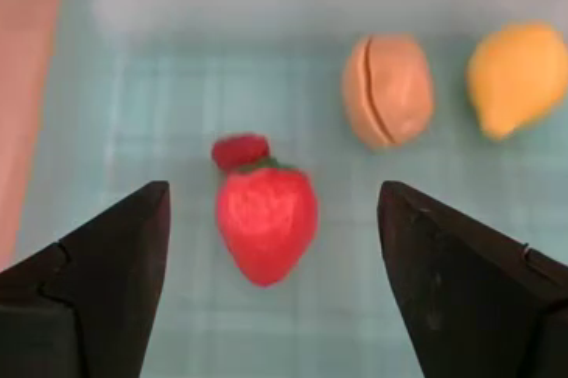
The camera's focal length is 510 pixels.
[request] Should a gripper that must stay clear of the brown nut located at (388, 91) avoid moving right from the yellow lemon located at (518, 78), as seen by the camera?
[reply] No
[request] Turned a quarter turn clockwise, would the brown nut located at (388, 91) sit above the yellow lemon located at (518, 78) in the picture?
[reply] Yes
